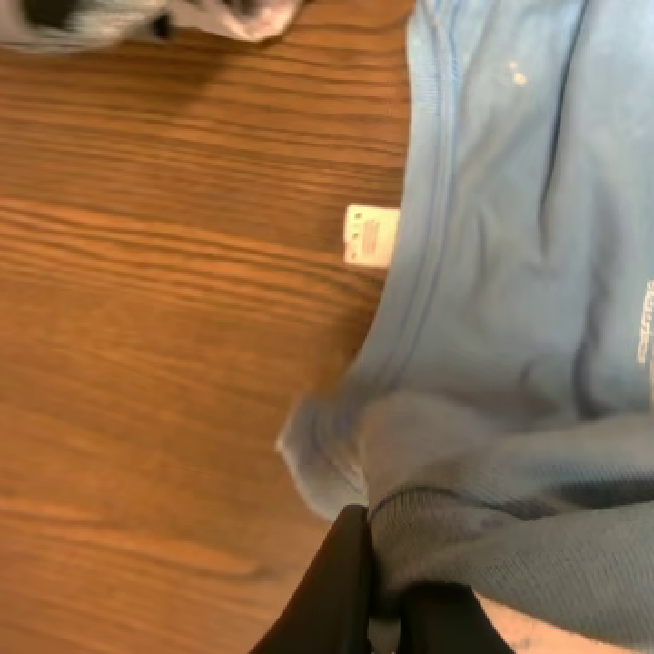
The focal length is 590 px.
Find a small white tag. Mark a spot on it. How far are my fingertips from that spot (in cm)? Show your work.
Where the fingertips would meet: pixel (383, 537), depth: about 9.5 cm
Small white tag: pixel (373, 220), depth: about 26.2 cm
Forward = object depth - fingertip depth = 26.2 - 9.5 = 16.7 cm
Right of the fingertips: about -0.6 cm
Down from the fingertips: about -8.1 cm
Distance = sqrt(forward^2 + right^2 + down^2) = sqrt(16.7^2 + (-0.6)^2 + (-8.1)^2) = 18.6 cm
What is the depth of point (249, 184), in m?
0.273
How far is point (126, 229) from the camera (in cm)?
28.9
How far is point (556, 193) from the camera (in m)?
0.243
